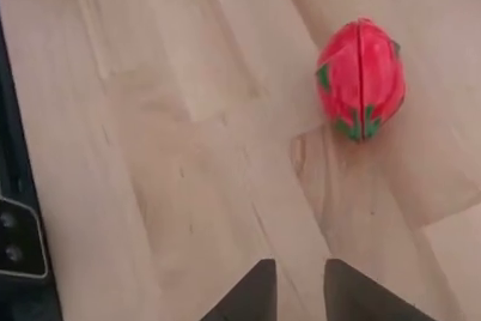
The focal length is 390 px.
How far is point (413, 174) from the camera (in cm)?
22.4
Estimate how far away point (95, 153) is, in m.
0.242
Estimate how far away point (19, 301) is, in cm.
20.8
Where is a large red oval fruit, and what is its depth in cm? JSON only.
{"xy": [360, 70], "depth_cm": 19.5}
